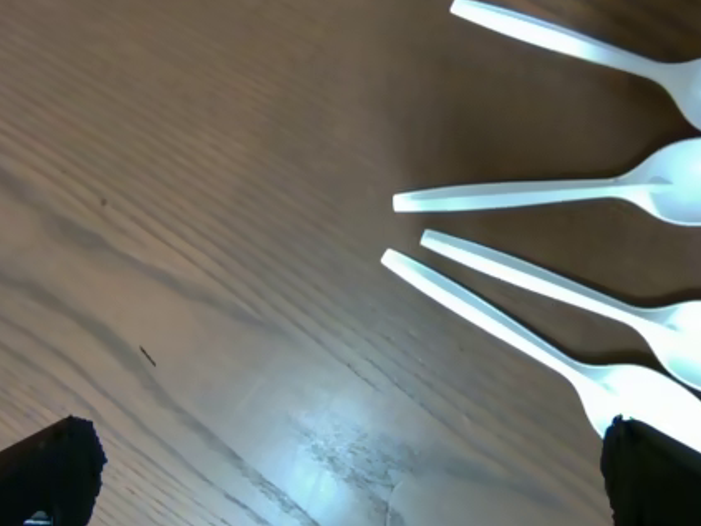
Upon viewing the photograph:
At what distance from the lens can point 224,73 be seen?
0.280 meters

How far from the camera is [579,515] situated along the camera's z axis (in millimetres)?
241

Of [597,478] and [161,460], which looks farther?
[161,460]

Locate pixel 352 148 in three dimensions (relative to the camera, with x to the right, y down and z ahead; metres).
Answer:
(0.001, -0.056, 0.266)

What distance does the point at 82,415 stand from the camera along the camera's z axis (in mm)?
289

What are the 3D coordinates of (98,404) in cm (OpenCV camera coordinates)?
(-13.5, 7.6, 28.7)

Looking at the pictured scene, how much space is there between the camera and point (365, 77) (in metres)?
0.266

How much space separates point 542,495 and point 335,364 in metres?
0.111

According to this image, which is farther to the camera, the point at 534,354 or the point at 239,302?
the point at 239,302

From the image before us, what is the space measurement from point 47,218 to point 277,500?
0.197 meters

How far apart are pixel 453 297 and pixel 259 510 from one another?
0.470ft

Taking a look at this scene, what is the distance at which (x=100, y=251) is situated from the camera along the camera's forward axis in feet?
0.950

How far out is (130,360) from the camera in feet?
0.933

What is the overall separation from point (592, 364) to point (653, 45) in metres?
0.146

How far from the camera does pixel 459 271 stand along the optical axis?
0.254 m

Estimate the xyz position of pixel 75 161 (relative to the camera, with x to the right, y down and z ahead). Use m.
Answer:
(-0.152, -0.056, 0.294)

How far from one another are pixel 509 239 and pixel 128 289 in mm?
197

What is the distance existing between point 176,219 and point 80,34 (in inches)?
4.82

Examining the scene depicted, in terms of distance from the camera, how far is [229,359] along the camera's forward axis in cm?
27.4

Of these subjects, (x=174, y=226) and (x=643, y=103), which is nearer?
(x=643, y=103)

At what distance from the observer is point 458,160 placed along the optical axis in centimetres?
25.6
